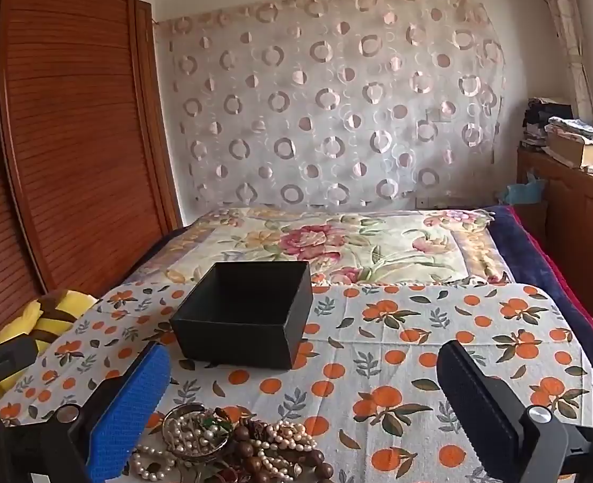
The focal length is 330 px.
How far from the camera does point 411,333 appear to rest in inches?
13.00

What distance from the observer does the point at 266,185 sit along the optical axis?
229.6 centimetres

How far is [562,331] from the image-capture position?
0.272 metres

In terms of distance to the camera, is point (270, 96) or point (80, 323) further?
point (270, 96)

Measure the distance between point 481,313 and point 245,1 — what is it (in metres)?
2.353

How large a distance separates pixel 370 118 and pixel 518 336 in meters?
1.926

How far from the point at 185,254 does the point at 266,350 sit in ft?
3.120

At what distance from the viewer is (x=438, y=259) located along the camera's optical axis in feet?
3.292

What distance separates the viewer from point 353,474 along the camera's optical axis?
195mm

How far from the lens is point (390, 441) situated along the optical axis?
0.216 m

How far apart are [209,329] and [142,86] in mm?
1343

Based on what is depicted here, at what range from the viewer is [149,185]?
4.451 ft

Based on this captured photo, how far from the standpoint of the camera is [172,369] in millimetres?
323

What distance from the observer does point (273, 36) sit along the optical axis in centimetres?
186.6

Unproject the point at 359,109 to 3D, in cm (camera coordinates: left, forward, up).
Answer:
(-39.9, 196.7, 84.9)

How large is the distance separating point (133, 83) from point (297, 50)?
114.3cm

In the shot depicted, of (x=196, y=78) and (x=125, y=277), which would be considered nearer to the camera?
(x=125, y=277)

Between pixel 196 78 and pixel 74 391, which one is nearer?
pixel 74 391

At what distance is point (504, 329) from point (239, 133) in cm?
215.4

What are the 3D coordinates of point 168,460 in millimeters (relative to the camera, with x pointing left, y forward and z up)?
(108, 214, -181)

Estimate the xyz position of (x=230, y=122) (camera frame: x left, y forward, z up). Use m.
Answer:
(0.459, 2.160, 0.831)

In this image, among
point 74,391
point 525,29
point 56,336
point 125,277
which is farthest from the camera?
point 525,29

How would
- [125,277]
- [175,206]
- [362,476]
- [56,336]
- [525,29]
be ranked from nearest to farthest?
[362,476]
[56,336]
[125,277]
[525,29]
[175,206]
